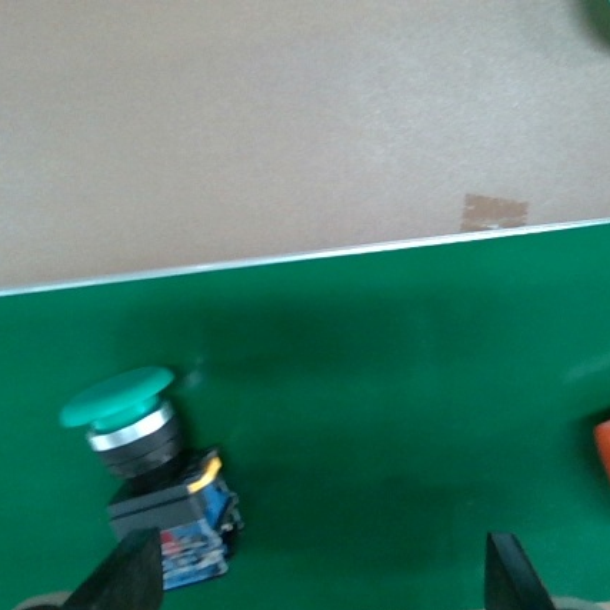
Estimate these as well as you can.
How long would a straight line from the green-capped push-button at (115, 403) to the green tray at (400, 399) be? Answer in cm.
10.1 centimetres
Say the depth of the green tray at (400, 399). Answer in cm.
20.3 centimetres
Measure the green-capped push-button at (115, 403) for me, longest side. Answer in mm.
41 millimetres
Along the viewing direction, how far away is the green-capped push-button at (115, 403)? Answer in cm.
19.3 centimetres
